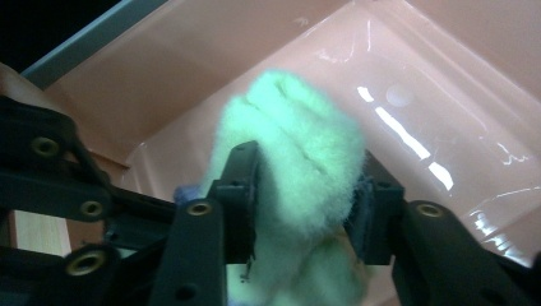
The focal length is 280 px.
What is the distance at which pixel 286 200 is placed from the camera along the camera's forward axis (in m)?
0.08

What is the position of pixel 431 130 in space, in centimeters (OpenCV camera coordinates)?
(9.4, -1.3, 16.0)

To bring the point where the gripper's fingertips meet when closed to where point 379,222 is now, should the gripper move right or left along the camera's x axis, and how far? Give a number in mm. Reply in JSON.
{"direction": "right", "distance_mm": 19}

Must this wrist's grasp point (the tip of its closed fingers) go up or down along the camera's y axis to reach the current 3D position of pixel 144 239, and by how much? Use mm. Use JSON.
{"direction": "down", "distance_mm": 20}

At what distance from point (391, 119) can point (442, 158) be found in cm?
3.6

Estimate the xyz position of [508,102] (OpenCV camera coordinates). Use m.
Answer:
(0.133, -0.028, 0.153)

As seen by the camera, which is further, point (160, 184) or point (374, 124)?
point (160, 184)

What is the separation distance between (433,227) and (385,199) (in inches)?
0.48

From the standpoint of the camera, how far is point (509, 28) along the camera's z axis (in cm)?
14.2

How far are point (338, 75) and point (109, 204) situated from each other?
15.9 cm

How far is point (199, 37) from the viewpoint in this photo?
0.563ft

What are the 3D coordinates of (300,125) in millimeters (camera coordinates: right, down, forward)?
(9, -8, 86)

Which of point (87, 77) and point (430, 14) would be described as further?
point (430, 14)

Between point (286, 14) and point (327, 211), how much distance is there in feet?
0.51

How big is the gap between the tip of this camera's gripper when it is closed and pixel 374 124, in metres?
0.09

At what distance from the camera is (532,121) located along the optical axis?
0.15m

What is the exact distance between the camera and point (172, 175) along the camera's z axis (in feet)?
0.66

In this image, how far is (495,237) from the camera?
0.14m

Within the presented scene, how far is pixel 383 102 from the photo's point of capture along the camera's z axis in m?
0.17

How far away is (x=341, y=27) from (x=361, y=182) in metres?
0.16

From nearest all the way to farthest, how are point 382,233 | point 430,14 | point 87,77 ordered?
point 382,233 < point 87,77 < point 430,14

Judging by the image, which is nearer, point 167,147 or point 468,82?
point 468,82

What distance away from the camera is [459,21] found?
0.539ft

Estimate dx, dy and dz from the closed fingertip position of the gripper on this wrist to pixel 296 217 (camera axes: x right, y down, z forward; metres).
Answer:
(-0.001, 0.012, -0.033)

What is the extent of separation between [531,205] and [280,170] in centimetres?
13.8

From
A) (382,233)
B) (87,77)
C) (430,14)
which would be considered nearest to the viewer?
(382,233)

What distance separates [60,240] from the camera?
5.70 inches
